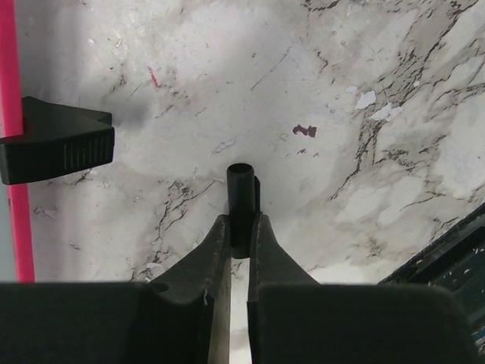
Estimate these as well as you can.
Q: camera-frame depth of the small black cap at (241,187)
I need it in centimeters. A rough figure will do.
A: 14
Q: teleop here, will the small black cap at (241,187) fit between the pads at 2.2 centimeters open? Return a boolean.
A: True
